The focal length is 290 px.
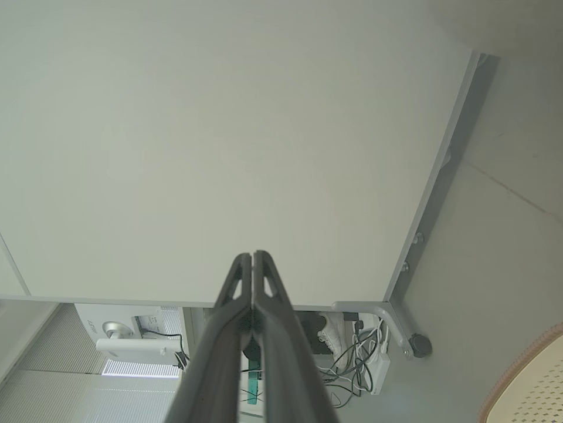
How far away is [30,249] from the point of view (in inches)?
27.19

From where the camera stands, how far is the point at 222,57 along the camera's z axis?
558mm

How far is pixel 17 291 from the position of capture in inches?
29.51

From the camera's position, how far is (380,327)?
1.128 metres

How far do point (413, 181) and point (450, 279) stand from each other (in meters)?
0.263

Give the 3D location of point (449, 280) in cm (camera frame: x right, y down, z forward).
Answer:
(42.0, 17.4, 77.2)

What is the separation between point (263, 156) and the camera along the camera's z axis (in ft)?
2.179

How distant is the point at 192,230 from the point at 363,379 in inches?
40.38

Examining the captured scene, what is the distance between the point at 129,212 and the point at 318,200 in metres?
0.470

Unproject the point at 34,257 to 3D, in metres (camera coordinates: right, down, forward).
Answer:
(-0.667, 0.126, 0.705)

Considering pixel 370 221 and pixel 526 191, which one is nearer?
pixel 526 191

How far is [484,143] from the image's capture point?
66.5 centimetres

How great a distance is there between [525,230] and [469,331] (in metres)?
0.272

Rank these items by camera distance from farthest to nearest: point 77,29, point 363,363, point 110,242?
point 363,363 > point 110,242 > point 77,29

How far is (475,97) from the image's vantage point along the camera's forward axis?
660mm

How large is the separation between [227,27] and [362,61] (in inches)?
10.83

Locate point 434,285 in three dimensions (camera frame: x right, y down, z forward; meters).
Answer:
(0.413, 0.203, 0.834)

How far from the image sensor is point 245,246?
766 millimetres

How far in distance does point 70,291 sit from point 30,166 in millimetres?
385

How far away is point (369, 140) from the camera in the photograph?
2.224 feet

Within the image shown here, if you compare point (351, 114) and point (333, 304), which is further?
point (333, 304)

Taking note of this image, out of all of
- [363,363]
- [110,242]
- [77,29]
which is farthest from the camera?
[363,363]
